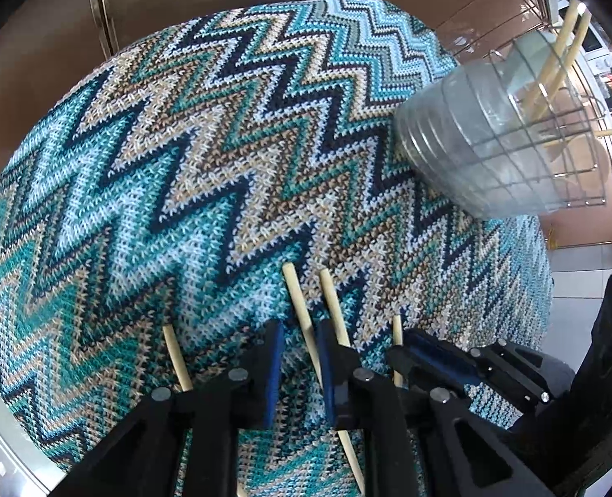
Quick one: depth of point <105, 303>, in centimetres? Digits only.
8.7
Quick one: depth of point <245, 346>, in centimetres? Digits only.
11.1
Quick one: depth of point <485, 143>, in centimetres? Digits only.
10.7
